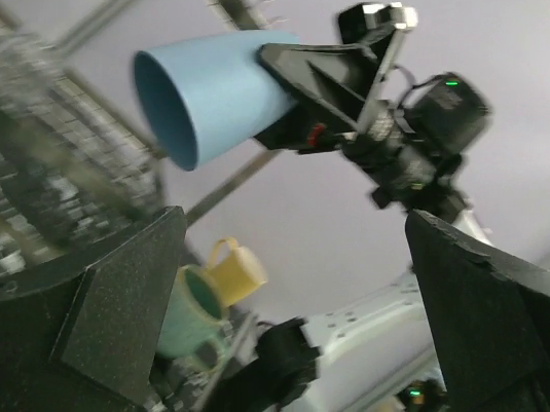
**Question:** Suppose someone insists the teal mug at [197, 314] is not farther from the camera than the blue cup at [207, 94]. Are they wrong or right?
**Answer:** Wrong.

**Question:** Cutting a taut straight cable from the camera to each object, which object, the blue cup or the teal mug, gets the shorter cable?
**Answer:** The blue cup.

